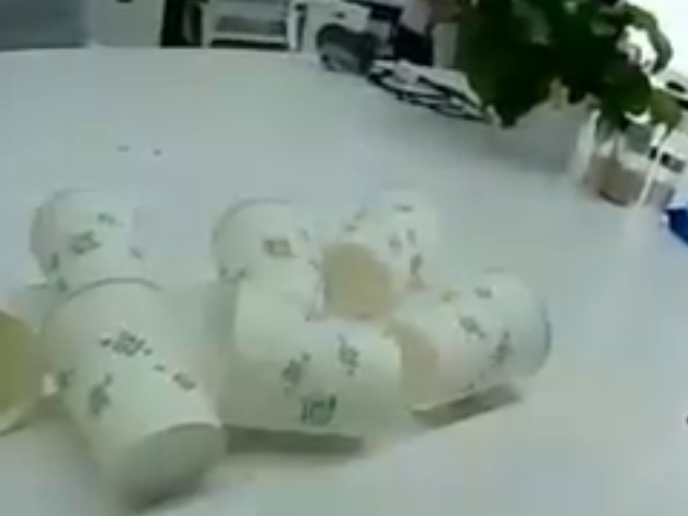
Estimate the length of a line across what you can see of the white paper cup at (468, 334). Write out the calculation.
True span ≈ 6.1 cm
Edge pixels: (453, 288), (487, 389)
Span in the image = √((487 − 453)² + (389 − 288)²) = 107 px
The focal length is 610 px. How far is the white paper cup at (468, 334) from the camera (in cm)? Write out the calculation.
Distance = focal length × true span / span in the image = 610 × 6.1 / 107 = 34.8 cm
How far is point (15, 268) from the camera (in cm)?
40.0
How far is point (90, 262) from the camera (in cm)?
31.6
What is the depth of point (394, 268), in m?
0.390
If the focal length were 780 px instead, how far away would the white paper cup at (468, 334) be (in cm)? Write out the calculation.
Distance = focal length × true span / span in the image = 780 × 6.1 / 107 = 44.5 cm
